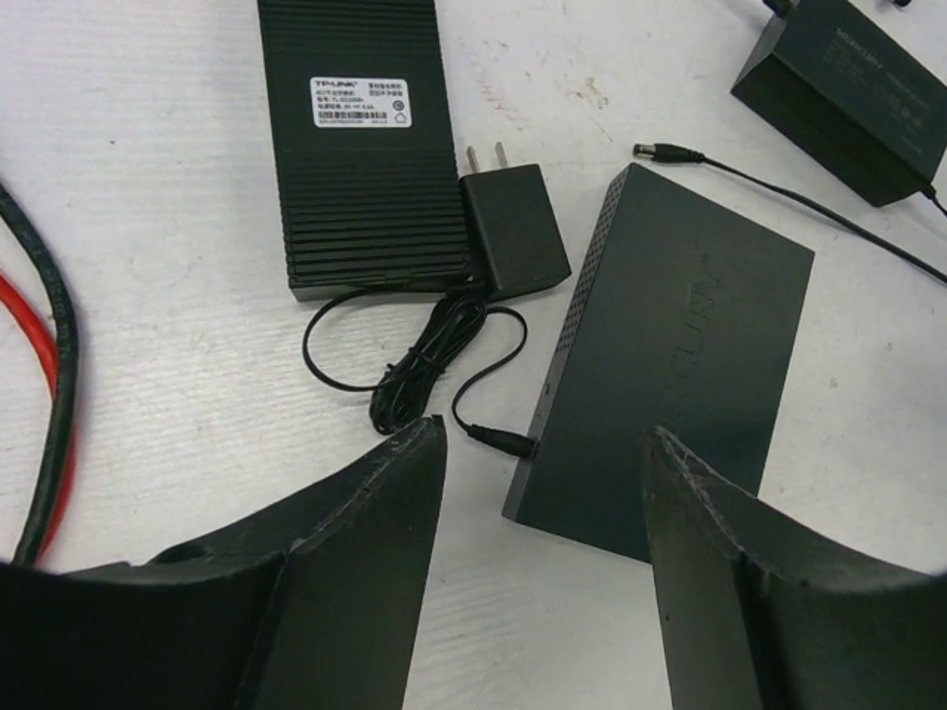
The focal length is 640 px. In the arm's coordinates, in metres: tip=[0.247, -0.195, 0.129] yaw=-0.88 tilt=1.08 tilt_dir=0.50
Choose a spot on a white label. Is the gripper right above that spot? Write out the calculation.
White label: pixel (354, 102)
Spot straight below the gripper: (453, 448)
Gap right in the image ≈ -0.048 m
Gap up in the image ≈ 0.129 m
Image right, in the arm's axes = (cos(yaw), sin(yaw)) = (cos(-0.88), sin(-0.88)) = (0.637, -0.771)
Image up, in the arm's axes = (-sin(yaw), cos(yaw)) = (0.771, 0.637)
Move = gap right · image right + gap up · image up = -0.048 · (0.637, -0.771) + 0.129 · (0.771, 0.637) = (0.069, 0.119) m
Goal = tip + move = (0.247, -0.195) + (0.069, 0.119) = (0.316, -0.076) m
Distance to move = √(0.069² + 0.119²) = 0.138 m
Lined up (within 0.02 m)? 0.138 ≥ 0.02, so no
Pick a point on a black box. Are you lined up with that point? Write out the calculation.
Black box: pixel (672, 358)
Spot straight below the gripper: (453, 448)
Gap right in the image ≈ 0.085 m
Gap up in the image ≈ 0.039 m
Image right, in the arm's axes = (cos(yaw), sin(yaw)) = (cos(-0.88), sin(-0.88)) = (0.637, -0.771)
Image up, in the arm's axes = (-sin(yaw), cos(yaw)) = (0.771, 0.637)
Move = gap right · image right + gap up · image up = 0.085 · (0.637, -0.771) + 0.039 · (0.771, 0.637) = (0.084, -0.041) m
Goal = tip + move = (0.247, -0.195) + (0.084, -0.041) = (0.331, -0.236) m
Distance to move = √(0.084² + (-0.041)²) = 0.093 m
Lined up (within 0.02 m)? 0.093 ≥ 0.02, so no
